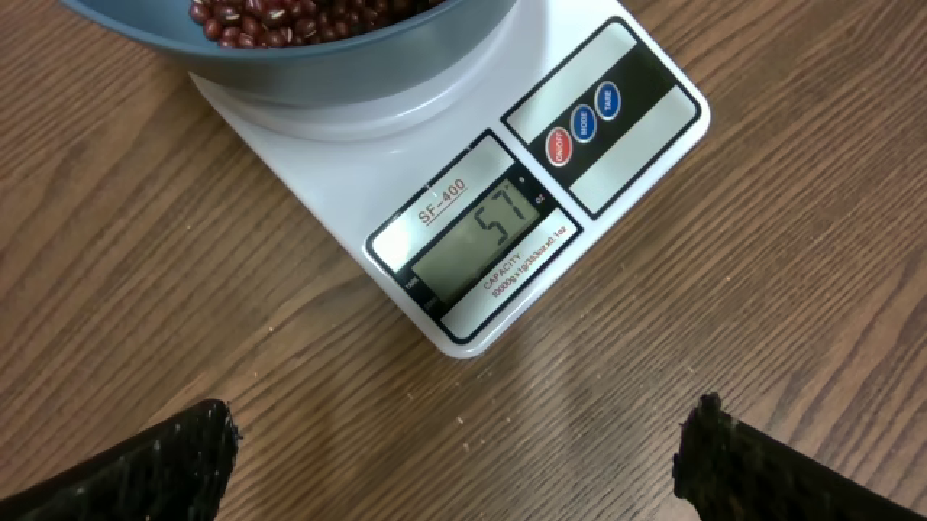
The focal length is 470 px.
In order to align with the display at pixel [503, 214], should the arm translate left or right?
right
In order to align with the blue bowl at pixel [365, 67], should the arm translate left or right?
left
Is the gripper going to be short of the display even after moving 20 centimeters in the direction it points? True or false?
false
Is my end effector aligned on the white scale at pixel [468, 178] inside 5.1 centimeters? True or false?
true
